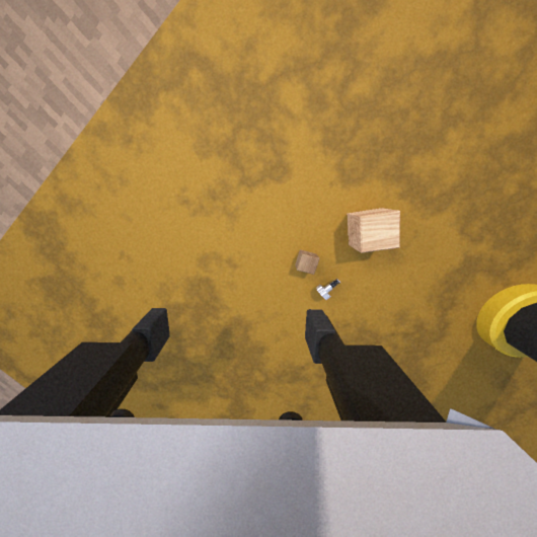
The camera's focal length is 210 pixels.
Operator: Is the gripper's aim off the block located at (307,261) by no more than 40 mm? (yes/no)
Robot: no
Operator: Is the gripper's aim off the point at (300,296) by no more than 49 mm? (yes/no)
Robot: no
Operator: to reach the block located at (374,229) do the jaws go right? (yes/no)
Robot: yes
